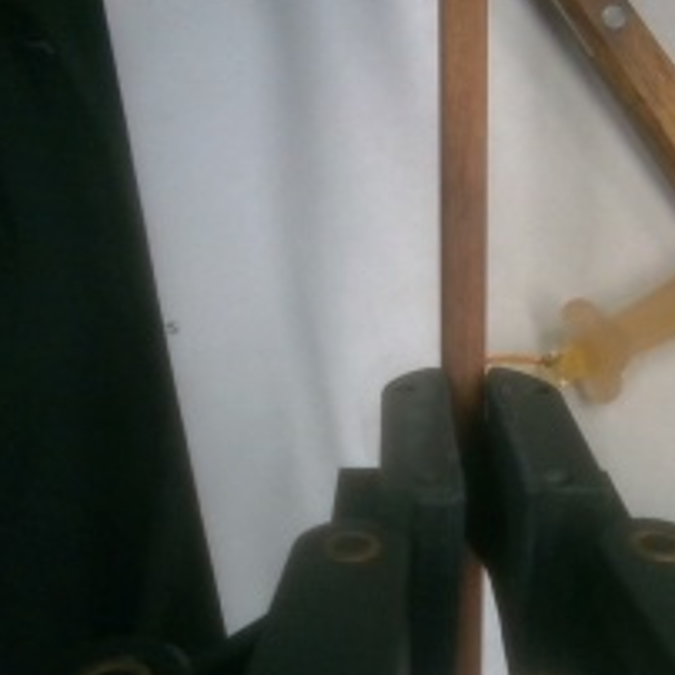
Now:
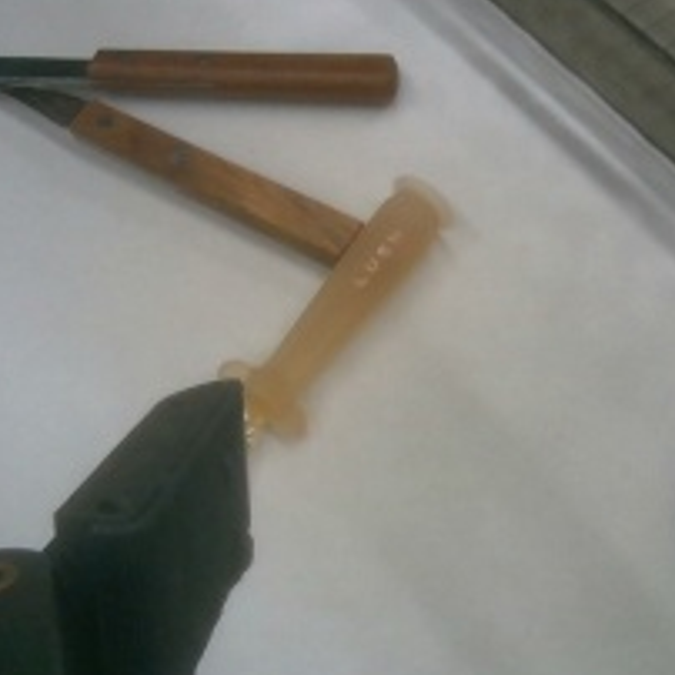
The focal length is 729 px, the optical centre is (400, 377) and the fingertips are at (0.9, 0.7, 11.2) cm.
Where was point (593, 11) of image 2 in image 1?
out of view
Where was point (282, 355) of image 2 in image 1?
[631, 316]
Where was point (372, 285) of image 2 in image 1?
out of view
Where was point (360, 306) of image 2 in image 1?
out of view
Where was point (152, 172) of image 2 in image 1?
[574, 19]
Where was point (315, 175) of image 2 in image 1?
out of view
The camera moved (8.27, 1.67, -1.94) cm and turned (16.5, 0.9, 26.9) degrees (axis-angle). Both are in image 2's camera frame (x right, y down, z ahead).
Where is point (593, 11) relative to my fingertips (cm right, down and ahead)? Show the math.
In image 1: out of view, so can't triangulate
Depth by eye ≈ 21.5 cm
Right of the camera = (x − centre x) × depth / focal length = (593 − 400) × 21.5 / 729 = 5.7 cm
Down from the camera = (y − centre y) × depth / focal length = (11 − 377) × 21.5 / 729 = -10.8 cm
Offset = (right, down, depth) − fingertips = (5.7, -10.8, 21.5) − (0.9, 0.7, 11.2) = (4.8, -11.5, 10.3) cm
Would closing now pinch that exact spot? no
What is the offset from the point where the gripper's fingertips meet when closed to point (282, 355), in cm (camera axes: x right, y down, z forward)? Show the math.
In image 1: (631, 316)
Lens distortion: small
With the camera's turn undone = (631, 316) rotated by (-16.5, -0.9, -26.9) degrees = (614, 424)
Shift in x = 614 − 282 = 332 px
Pixels from centre = 614 − 400 = 214 px
Depth = (focal length × move right − pixels from centre × move ahead) / shift = (729 × 8.27 − 214 × (-1.94)) / 332 = (6028.83 − (-415.16)) / 332 = 6443.99 / 332 = 19.4 cm
Right of the camera = (x − centre x) × depth / focal length = (282 − 400) × 19.4 / 729 = -3.1 cm
Down from the camera = (y − centre y) × depth / focal length = (355 − 377) × 19.4 / 729 = -0.6 cm
Offset = (right, down, depth) − fingertips = (-3.1, -0.6, 19.4) − (0.9, 0.7, 11.2) = (-4.0, -1.3, 8.2) cm
Would closing now pinch that exact spot? no
